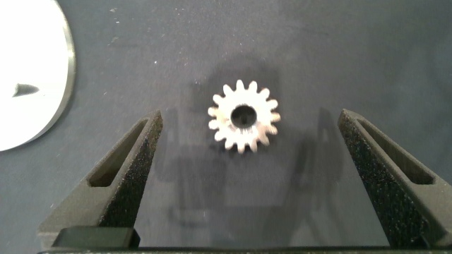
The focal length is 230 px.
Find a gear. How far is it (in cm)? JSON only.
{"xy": [244, 115], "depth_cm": 15.8}
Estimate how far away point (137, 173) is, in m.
0.092
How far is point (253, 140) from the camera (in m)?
0.141
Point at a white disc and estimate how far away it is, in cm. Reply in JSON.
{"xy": [37, 46], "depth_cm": 14.8}
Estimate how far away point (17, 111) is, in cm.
15.7
